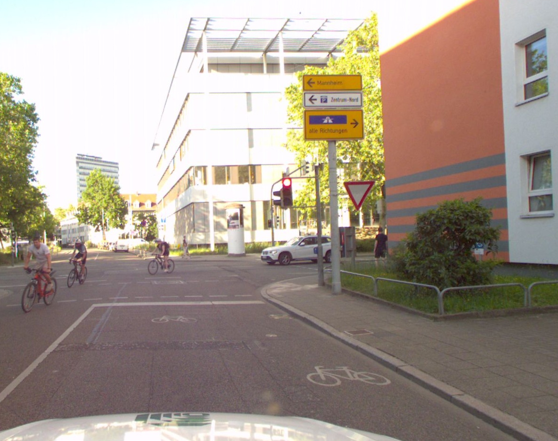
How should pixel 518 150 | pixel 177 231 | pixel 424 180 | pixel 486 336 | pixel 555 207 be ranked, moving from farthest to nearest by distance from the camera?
1. pixel 177 231
2. pixel 424 180
3. pixel 518 150
4. pixel 555 207
5. pixel 486 336

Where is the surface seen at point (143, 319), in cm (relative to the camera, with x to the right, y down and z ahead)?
(-264, 191, 850)

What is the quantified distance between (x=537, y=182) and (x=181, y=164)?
43.6 metres

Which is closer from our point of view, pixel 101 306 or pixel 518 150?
pixel 101 306

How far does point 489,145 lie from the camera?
46.5ft

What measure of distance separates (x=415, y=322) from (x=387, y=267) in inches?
160

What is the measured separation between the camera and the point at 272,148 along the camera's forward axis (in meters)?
49.4

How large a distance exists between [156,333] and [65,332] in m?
1.57

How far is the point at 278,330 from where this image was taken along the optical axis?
26.0 ft

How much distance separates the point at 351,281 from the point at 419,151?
633 cm

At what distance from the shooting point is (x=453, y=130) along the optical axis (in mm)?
15427

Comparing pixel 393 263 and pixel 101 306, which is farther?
pixel 393 263

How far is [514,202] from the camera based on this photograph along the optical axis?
44.1ft

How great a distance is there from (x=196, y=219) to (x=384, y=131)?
30608 mm

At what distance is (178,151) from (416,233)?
49947 millimetres

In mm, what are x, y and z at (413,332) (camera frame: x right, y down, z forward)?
(1904, 1672, 7503)

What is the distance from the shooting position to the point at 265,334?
761cm

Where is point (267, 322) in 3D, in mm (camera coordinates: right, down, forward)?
(-285, 1912, 8834)

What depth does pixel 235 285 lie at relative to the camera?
15.2 metres

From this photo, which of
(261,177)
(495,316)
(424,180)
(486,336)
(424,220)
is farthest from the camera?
(261,177)

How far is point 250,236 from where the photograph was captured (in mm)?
48222

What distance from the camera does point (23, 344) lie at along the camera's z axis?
6387 millimetres

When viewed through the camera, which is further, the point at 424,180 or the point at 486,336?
the point at 424,180
